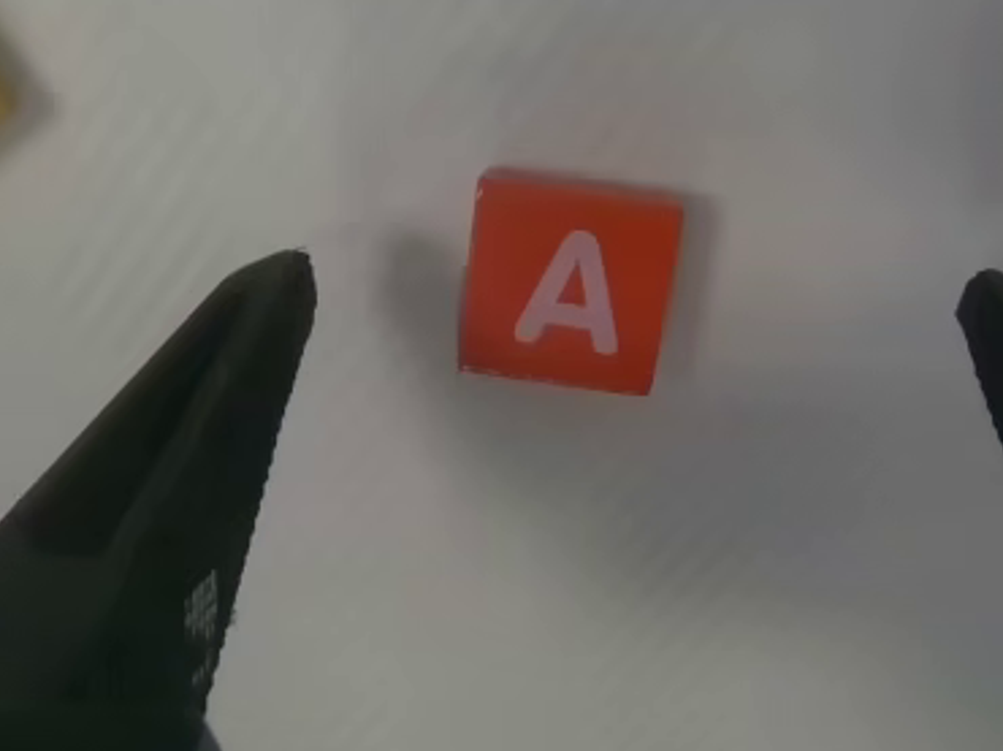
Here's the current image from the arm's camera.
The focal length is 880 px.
estimated width of the block (inches) = 1
